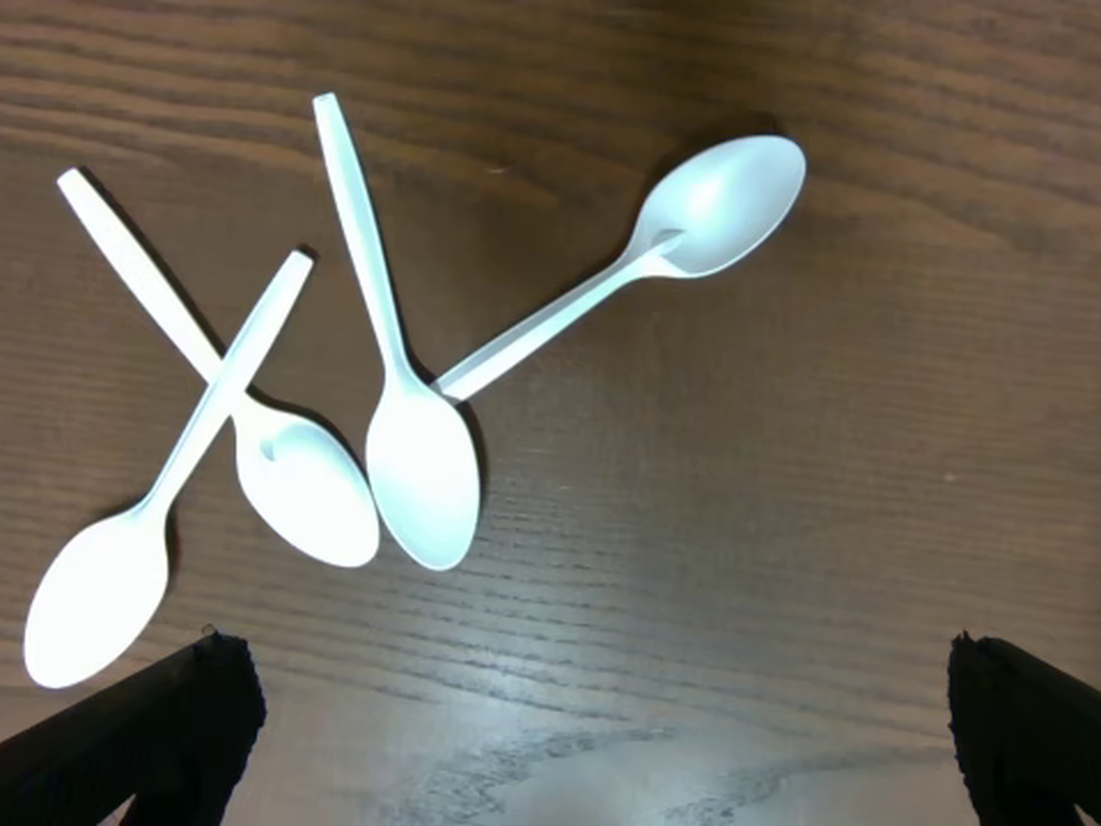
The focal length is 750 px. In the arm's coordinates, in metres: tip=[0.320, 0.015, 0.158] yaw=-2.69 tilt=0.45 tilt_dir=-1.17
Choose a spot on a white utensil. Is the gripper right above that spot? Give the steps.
White utensil: at (97, 597)
Where the gripper would land: (580, 508)
Gap right in the image ≈ -0.166 m
Gap up in the image ≈ -0.032 m
Image right, in the arm's axes = (cos(yaw), sin(yaw)) = (cos(-2.69), sin(-2.69)) = (-0.900, -0.436)
Image up, in the arm's axes = (-sin(yaw), cos(yaw)) = (0.436, -0.900)
Move = gap right * image right + gap up * image up = -0.166 * (-0.900, -0.436) + (-0.032) * (0.436, -0.900) = (0.135, 0.101) m
Goal = tip + move = (0.320, 0.015) + (0.135, 0.101) = (0.455, 0.116) m
Length of the move = sqrt(0.135^2 + 0.101^2) = 0.169 m
Lined up (within 0.02 m)? 0.169 >= 0.02, so no
